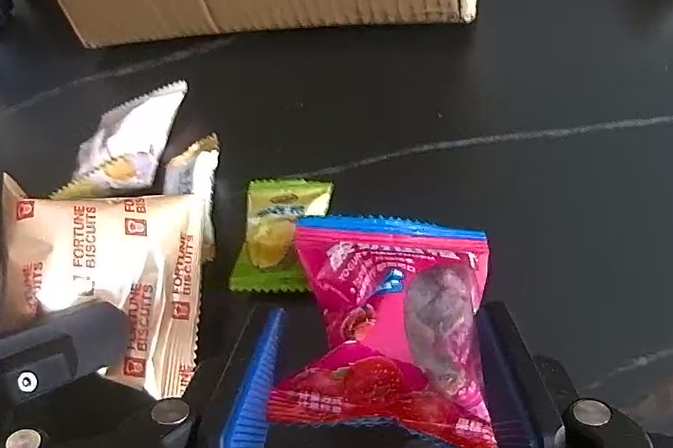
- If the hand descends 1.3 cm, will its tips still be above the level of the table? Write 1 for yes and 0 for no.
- 1
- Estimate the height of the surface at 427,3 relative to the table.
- Relative to the table, the height of the surface at 427,3 is 1.8 cm.
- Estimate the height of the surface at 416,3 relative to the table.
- Relative to the table, the height of the surface at 416,3 is 1.8 cm.
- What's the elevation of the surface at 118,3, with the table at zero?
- The surface at 118,3 is 3.5 cm above the table.
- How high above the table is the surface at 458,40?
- Relative to the table, the height of the surface at 458,40 is 0.0 cm.
